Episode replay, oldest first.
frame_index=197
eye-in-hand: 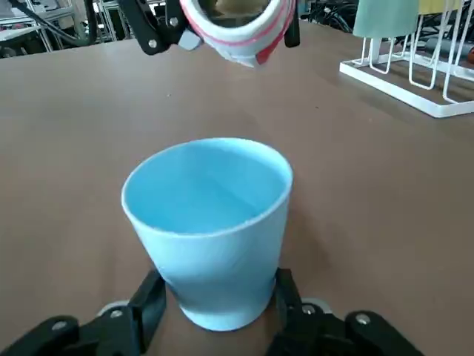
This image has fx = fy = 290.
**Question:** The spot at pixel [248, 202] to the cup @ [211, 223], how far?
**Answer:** 29 mm

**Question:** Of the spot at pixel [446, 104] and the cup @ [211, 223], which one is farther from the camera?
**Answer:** the spot at pixel [446, 104]

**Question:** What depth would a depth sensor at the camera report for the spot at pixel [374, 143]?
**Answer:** 298 mm

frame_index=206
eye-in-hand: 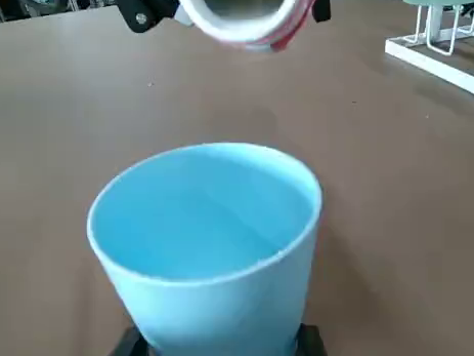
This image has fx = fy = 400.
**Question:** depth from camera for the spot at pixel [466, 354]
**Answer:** 159 mm

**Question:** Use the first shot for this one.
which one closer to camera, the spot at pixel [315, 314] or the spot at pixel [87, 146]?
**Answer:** the spot at pixel [315, 314]

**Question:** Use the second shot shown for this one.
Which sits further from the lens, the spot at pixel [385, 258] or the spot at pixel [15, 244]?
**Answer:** the spot at pixel [15, 244]

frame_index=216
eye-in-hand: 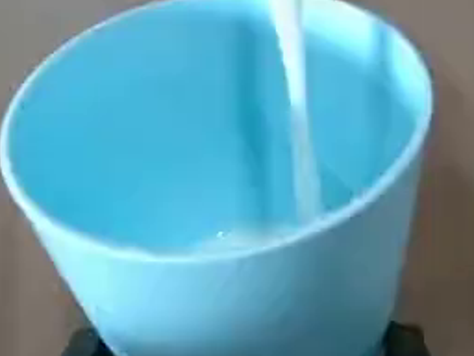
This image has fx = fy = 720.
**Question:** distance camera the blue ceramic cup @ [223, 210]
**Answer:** 183 mm

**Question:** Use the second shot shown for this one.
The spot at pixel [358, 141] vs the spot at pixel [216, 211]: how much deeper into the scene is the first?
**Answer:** 154 mm

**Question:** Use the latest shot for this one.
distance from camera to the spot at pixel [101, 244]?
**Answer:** 106 mm

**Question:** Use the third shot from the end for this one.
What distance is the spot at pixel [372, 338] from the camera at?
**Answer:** 89 mm

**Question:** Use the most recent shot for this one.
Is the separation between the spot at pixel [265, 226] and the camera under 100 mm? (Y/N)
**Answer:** N

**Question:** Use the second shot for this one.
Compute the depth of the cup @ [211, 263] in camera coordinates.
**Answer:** 178 mm

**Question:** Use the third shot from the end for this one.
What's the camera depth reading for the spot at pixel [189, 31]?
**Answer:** 222 mm

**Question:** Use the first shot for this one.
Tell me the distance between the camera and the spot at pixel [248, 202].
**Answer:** 168 mm

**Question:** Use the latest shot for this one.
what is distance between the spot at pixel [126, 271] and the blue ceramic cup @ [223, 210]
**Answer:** 77 mm

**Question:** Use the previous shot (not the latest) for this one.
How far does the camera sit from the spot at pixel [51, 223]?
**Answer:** 274 mm

